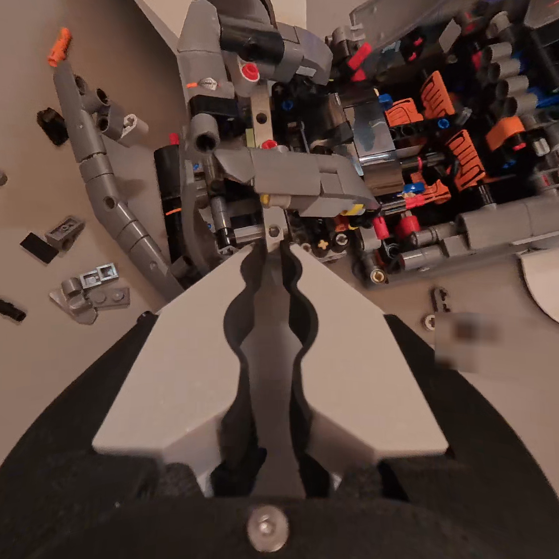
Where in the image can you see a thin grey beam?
[274,232]

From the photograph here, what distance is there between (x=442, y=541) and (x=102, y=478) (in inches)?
2.04

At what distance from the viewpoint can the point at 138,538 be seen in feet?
0.157

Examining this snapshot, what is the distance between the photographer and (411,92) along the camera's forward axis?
173 millimetres

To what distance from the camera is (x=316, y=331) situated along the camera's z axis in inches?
3.54

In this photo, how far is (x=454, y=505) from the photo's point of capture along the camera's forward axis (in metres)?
0.056

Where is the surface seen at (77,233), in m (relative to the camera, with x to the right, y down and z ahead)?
(-0.100, -0.023, 0.176)

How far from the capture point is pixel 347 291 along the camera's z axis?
104mm

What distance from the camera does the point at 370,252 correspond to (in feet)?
0.533

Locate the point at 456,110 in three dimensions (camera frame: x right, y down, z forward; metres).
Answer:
(0.078, -0.075, 0.160)

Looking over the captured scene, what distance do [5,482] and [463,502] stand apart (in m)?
0.073

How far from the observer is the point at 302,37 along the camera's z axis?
0.137m

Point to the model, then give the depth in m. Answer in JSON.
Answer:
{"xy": [446, 130], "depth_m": 0.162}

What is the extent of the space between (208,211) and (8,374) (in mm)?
117

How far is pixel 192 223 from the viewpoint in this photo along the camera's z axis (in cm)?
13.9
